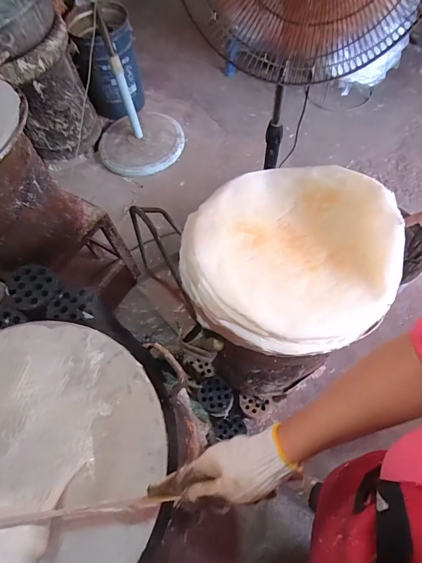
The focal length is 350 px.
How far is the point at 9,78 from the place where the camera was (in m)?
1.546

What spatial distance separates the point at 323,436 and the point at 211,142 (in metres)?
1.840

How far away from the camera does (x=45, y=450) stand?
47.2 centimetres

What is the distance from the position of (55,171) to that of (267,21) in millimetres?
1659

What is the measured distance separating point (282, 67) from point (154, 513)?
31.20 inches

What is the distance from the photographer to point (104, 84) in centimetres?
201.8

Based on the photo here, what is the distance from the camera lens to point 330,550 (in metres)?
0.617

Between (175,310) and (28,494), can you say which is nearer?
(28,494)

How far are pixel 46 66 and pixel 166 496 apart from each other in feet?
5.897

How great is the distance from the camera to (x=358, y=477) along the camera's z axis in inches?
23.20

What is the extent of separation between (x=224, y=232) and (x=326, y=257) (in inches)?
7.51

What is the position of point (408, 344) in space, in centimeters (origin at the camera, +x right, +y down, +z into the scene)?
(20.1, 6.5, 36.2)

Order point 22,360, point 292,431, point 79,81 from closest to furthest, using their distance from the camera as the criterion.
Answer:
point 292,431
point 22,360
point 79,81

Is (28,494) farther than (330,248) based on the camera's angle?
No

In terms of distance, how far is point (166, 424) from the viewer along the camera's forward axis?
483 millimetres

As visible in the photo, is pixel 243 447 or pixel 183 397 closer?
pixel 243 447

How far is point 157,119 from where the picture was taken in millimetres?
2103

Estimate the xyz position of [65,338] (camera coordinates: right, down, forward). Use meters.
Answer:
(-0.225, 0.088, 0.549)

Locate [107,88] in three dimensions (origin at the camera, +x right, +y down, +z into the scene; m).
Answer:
(-0.594, -1.109, 2.039)

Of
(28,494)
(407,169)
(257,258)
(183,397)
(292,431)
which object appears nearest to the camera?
(292,431)

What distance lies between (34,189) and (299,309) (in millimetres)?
728

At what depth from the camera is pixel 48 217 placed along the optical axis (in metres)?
0.963

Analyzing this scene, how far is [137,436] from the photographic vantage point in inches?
18.75
